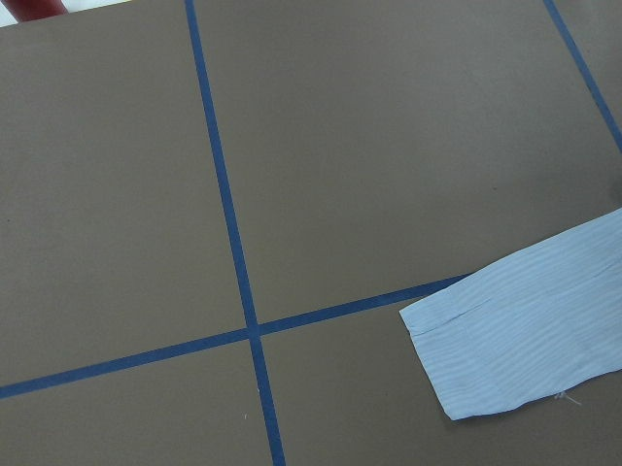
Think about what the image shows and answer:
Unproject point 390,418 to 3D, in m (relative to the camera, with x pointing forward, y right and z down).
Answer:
(0.381, 0.066, 0.155)

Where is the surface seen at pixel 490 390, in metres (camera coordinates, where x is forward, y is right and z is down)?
(0.385, 0.152, 0.132)

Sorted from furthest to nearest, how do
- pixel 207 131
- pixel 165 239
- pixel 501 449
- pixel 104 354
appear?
pixel 207 131 → pixel 165 239 → pixel 104 354 → pixel 501 449

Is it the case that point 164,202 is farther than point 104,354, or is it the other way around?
point 164,202

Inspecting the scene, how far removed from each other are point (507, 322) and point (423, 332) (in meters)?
0.08

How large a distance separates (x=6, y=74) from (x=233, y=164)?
0.912 ft

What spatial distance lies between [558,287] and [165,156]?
0.40 metres

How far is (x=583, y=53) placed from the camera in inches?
19.40

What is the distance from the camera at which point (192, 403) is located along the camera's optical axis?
386mm

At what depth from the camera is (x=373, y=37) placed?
501 millimetres

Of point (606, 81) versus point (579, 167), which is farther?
point (606, 81)

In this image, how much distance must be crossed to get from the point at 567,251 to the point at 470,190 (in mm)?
104

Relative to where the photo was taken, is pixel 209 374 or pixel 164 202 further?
pixel 164 202

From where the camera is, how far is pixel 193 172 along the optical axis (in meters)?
0.45

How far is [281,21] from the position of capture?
0.51m

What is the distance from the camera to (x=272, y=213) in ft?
1.44

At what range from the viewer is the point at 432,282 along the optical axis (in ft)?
1.37

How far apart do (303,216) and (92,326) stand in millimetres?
217

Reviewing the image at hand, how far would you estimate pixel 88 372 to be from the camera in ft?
1.29

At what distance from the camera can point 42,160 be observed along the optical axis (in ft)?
1.50

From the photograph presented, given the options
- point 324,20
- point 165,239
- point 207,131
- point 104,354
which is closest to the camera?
point 104,354

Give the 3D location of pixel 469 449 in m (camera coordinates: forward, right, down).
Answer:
(0.374, 0.131, 0.177)

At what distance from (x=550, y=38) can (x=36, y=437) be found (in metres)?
0.64
